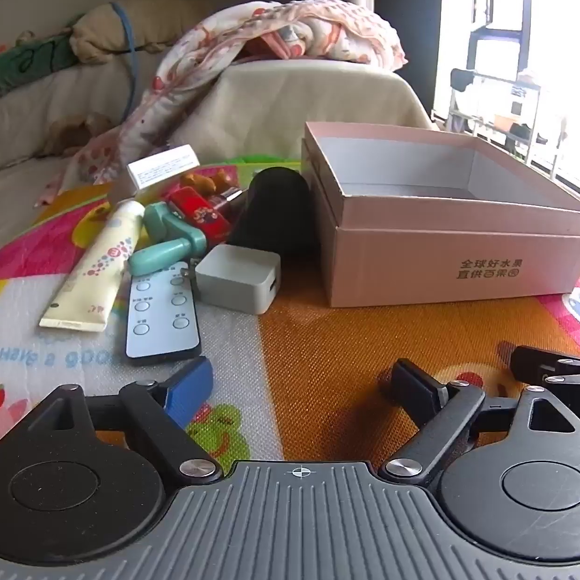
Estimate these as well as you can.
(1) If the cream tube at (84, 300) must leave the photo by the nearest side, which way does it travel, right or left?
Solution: left
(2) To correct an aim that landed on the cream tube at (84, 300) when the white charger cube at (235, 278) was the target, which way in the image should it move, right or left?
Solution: right
